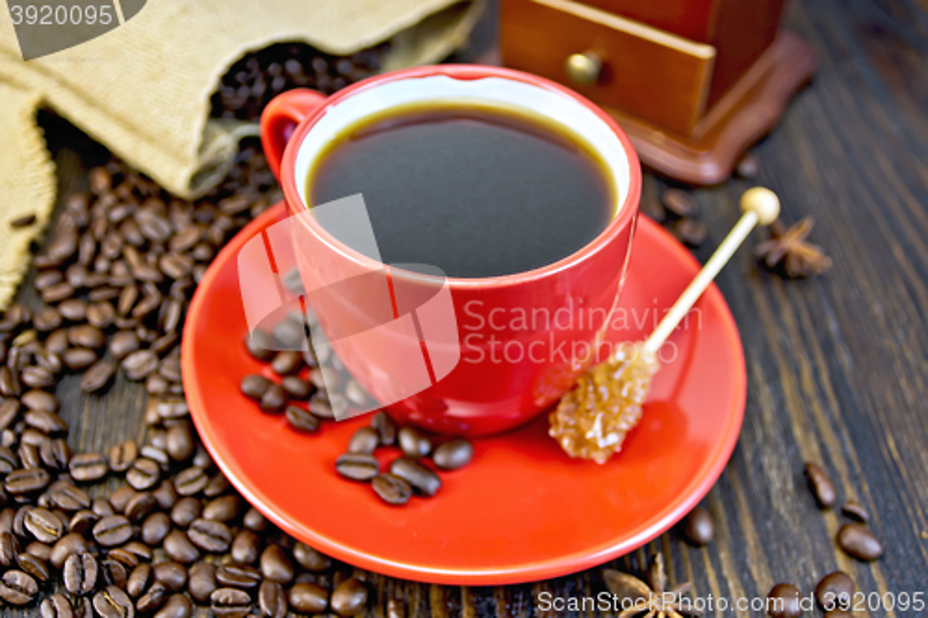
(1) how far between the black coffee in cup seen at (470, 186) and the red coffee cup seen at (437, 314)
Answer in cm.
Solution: I get 5.5 centimeters.
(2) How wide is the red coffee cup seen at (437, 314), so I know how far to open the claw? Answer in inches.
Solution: It's about 3.4 inches across.
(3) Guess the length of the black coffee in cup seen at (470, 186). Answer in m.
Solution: It's about 0.079 meters long.
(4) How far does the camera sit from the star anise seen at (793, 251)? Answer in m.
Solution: Close to 0.378 meters.
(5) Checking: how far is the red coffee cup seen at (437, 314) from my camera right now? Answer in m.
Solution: It's about 0.266 meters away.
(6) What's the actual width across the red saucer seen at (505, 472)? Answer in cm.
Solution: Looks like 12.9 centimeters.
